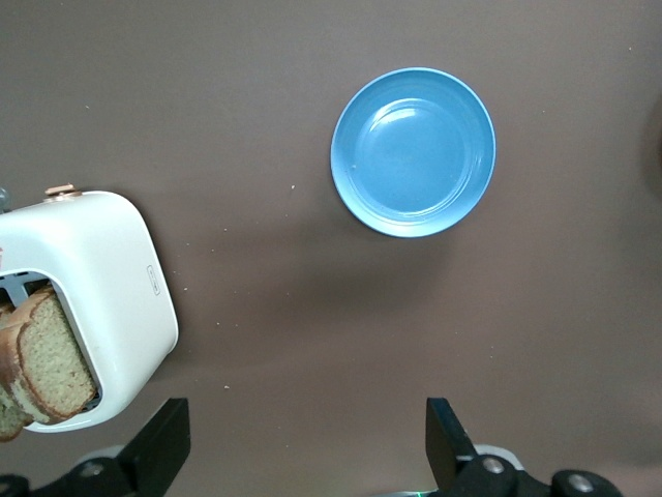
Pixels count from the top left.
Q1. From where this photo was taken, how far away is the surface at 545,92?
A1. 19.2 inches.

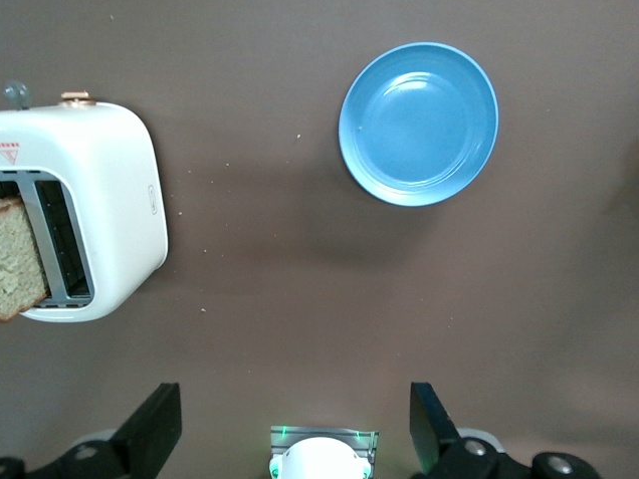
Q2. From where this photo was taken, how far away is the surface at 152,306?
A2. 23.9 inches.

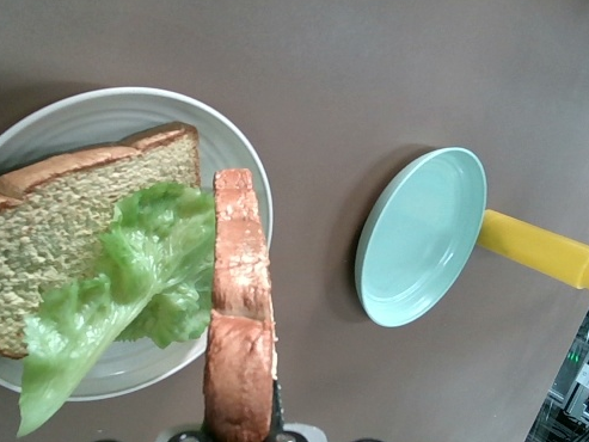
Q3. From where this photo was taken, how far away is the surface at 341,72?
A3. 14.0 inches.

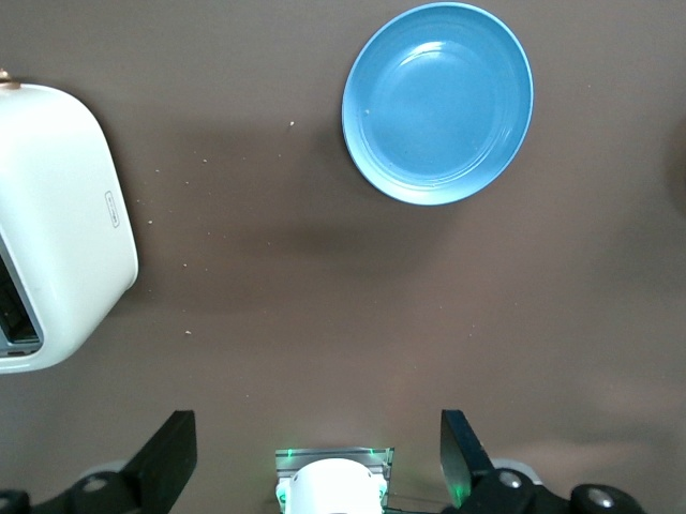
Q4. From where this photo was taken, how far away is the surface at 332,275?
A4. 20.9 inches.

